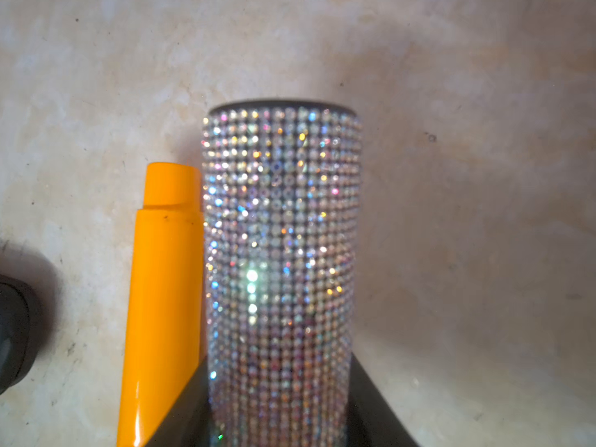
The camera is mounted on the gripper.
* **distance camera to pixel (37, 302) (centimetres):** 15
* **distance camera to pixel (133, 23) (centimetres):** 16
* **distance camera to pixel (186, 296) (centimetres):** 13
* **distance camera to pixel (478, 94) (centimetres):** 13
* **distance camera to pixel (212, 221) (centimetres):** 6
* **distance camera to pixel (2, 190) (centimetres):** 18
